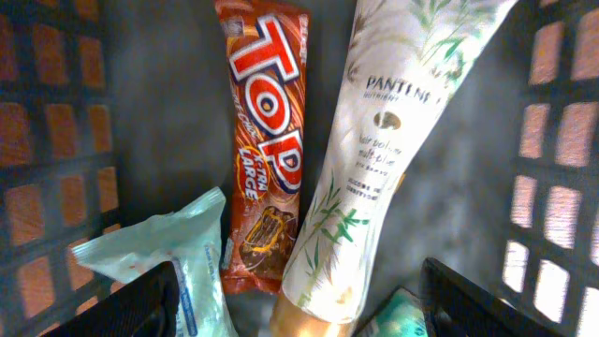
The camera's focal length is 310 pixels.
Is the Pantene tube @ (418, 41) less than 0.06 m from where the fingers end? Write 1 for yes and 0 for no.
0
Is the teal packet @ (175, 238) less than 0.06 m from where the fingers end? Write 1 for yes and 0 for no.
0
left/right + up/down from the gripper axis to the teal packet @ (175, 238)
0.071 m left, 0.040 m down
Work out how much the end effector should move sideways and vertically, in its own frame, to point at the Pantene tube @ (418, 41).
0.055 m right, 0.064 m up
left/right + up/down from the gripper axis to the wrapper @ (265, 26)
0.018 m left, 0.070 m up
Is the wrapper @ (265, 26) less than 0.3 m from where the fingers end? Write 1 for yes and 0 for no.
1
